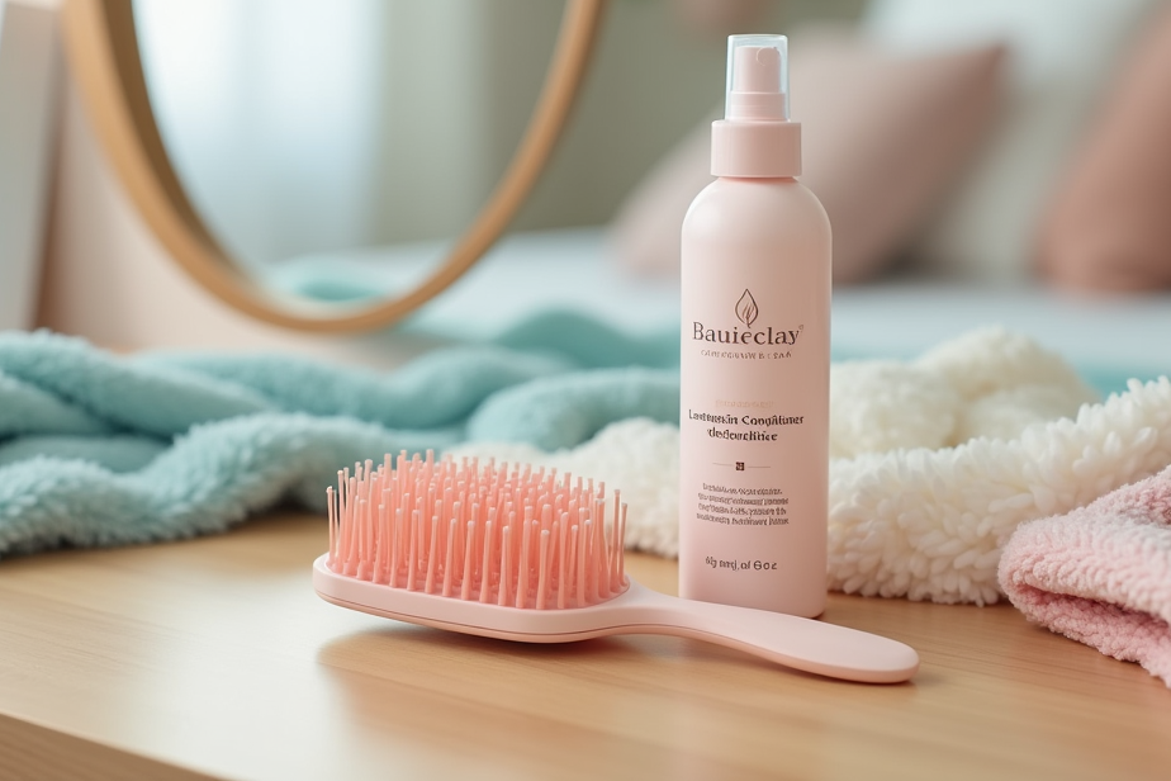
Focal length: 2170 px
I'm about to grab the clear bottle cap seen at (757, 77). How wide is it?
19 mm
I need the width of the pink pump dispenser seen at (754, 354).
46 mm
Depth reading at the hairbrush handle seen at (769, 637)?
660 mm
So how far away from us is the pink pump dispenser seen at (754, 354) in this picture?
683 mm
Could you estimate how far the pink hairbrush seen at (537, 568) is from the camera?
681 mm
What would a ruler say the clear bottle cap seen at (757, 77) is, lengthwise?
28 mm
